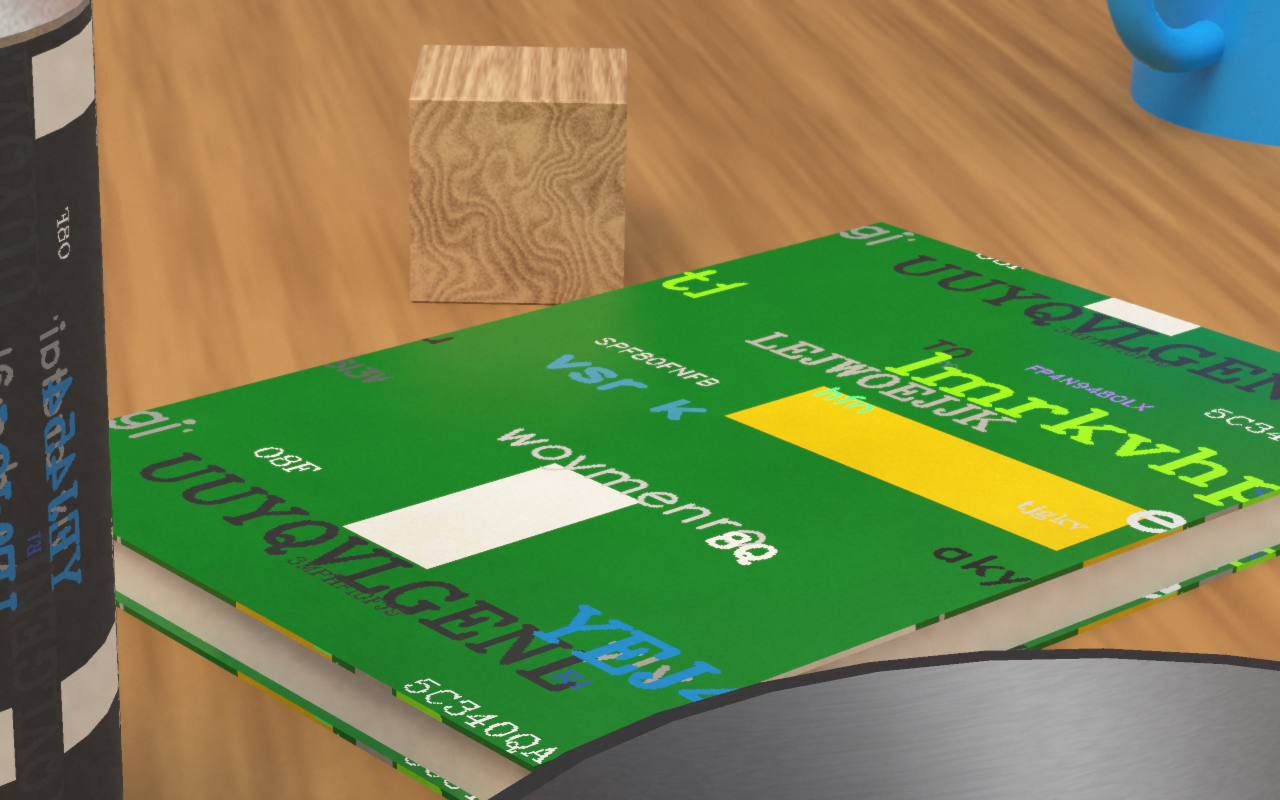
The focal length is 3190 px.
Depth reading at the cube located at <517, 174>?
23.5 inches
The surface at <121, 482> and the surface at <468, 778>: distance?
3.9 inches
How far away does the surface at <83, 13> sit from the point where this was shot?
12.9 inches
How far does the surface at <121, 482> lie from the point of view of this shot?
19.2 inches
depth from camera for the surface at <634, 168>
27.4 inches
